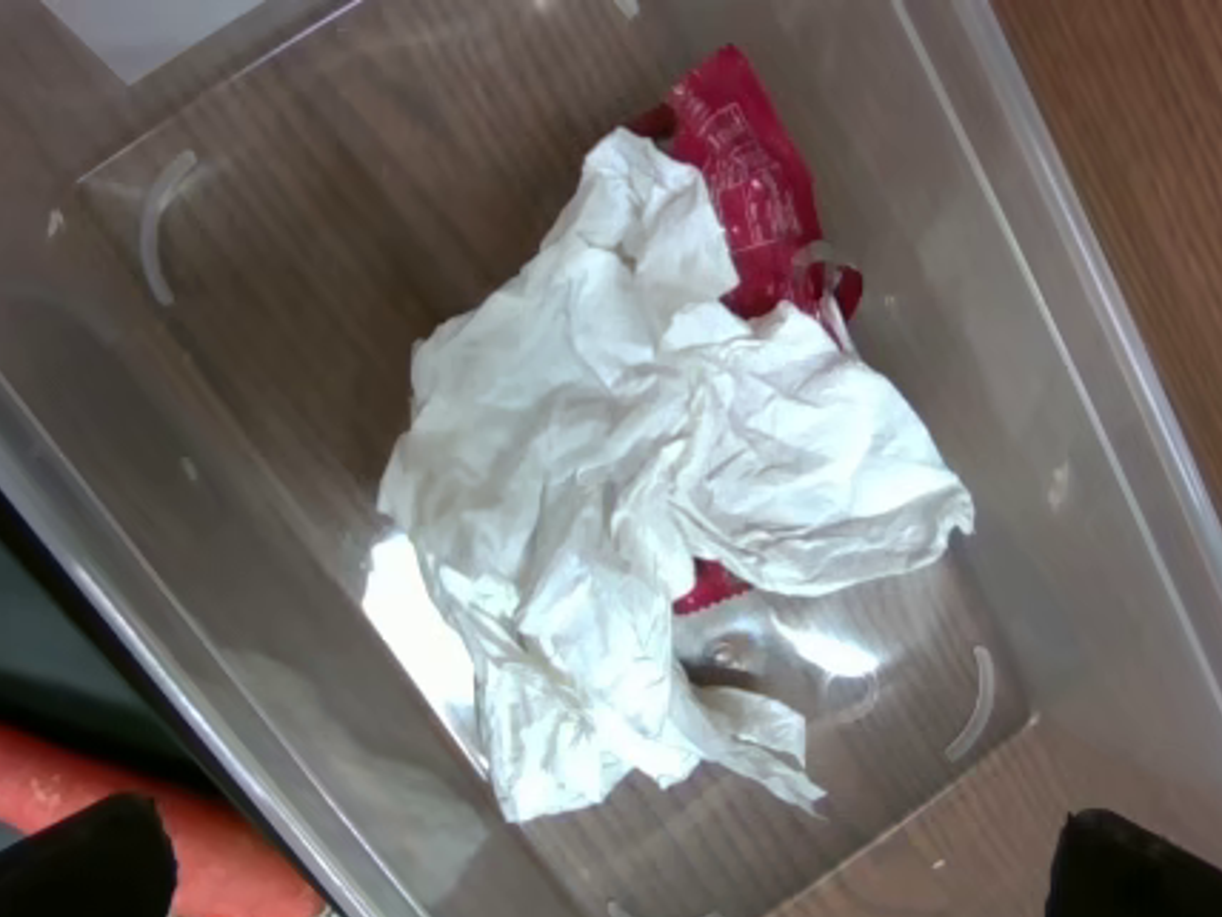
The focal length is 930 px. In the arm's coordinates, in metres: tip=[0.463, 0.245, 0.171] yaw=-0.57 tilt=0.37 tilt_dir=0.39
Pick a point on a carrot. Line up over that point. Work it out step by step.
Carrot: at (18, 781)
Spot straight below the gripper: (493, 569)
Offset right in the image ≈ -0.117 m
Offset up in the image ≈ -0.053 m
Image right, in the arm's axes = (cos(yaw), sin(yaw)) = (cos(-0.57), sin(-0.57)) = (0.842, -0.540)
Image up, in the arm's axes = (-sin(yaw), cos(yaw)) = (0.540, 0.842)
Move = offset right · image right + offset up · image up = -0.117 · (0.842, -0.540) + (-0.053) · (0.540, 0.842) = (-0.127, 0.019) m
Target = tip + move = (0.463, 0.245) + (-0.127, 0.019) = (0.336, 0.264) m
Length of the move = √((-0.127)² + 0.019²) = 0.128 m
Lined up already (within 0.02 m)? 0.128 ≥ 0.02, so no
